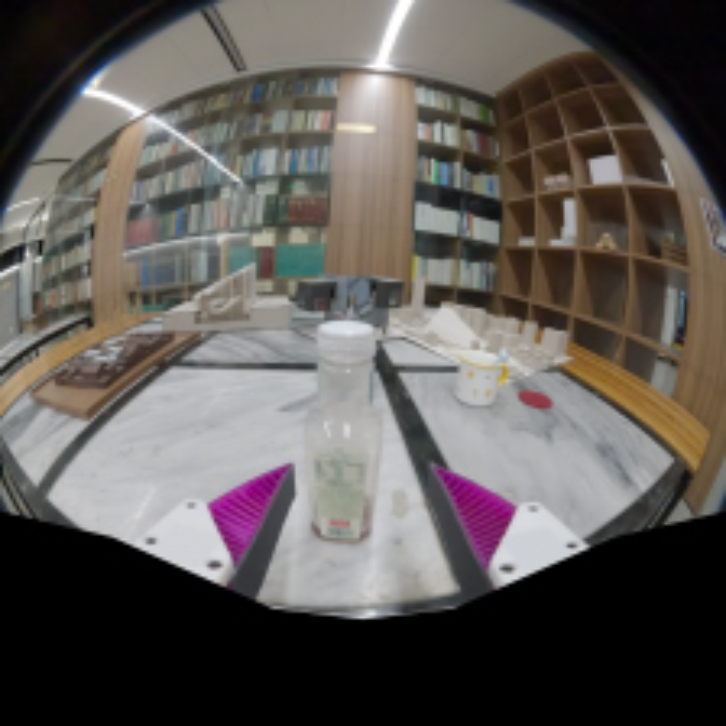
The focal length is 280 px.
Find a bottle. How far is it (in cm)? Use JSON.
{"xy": [345, 429], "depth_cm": 20.0}
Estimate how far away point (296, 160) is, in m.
2.010
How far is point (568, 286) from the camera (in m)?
2.002
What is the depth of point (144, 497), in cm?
23.5
